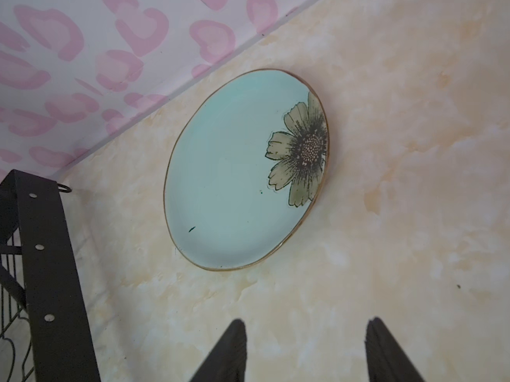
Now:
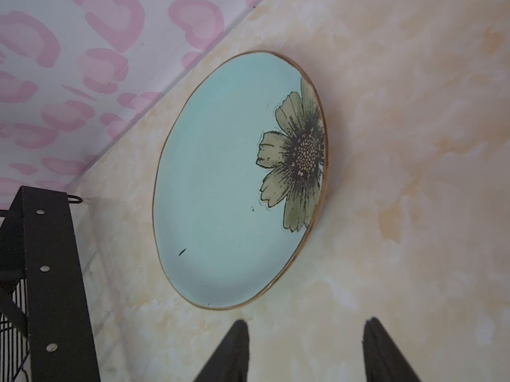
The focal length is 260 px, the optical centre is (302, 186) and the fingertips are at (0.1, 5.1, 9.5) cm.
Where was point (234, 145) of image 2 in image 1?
[244, 142]
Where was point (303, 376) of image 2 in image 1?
[300, 322]
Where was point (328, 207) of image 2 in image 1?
[326, 190]
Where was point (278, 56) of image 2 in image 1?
[290, 74]
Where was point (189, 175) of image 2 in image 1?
[200, 165]
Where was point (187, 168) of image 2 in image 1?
[198, 159]
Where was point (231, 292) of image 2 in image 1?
[240, 257]
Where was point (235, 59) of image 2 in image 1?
[251, 73]
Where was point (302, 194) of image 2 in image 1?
[306, 178]
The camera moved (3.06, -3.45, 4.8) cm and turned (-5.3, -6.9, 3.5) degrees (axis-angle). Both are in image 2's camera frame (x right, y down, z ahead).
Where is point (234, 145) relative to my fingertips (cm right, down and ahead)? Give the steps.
Same point in image 1: (244, 142)
Lens distortion: small
Without the rotation = (244, 142) rotated by (5.3, 6.9, -3.5) degrees = (272, 121)
Disparity in x = 272 − 234 = 38 px
Pixels from centre = 272 − 302 = -30 px
Depth = (focal length × move right − pixels from centre × move ahead) / disparity = (260 × 3.06 − (-30) × 4.8) / 38 = (795.6 − (-144)) / 38 = 939.6 / 38 = 24.7 cm
Right of the camera ≈ -6.4 cm
Down from the camera ≈ -3.7 cm
Offset = (right, down, depth) − fingertips = (-6.4, -3.7, 24.7) − (0.1, 5.1, 9.5) = (-6.5, -8.8, 15.2) cm
Is that point where the fingertips would close? no
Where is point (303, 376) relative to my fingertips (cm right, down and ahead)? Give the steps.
Same point in image 1: (300, 322)
Lens distortion: small
Without the rotation = (300, 322) rotated by (5.3, 6.9, -3.5) degrees = (338, 293)
Disparity in y = 293 − 376 = -83 px
Pixels from centre = 293 − 186 = 107 px
Depth = (focal length × move down − pixels from centre × move ahead) / disparity = (260 × (-3.45) − 107 × 4.8) / (-83) = (-897 − 513.6) / (-83) = -1410.6 / (-83) = 17.0 cm
Right of the camera ≈ 0.1 cm
Down from the camera ≈ 11.6 cm
Offset = (right, down, depth) − fingertips = (0.1, 11.6, 17.0) − (0.1, 5.1, 9.5) = (0.0, 6.5, 7.5) cm
Is that point where the fingertips would close? no
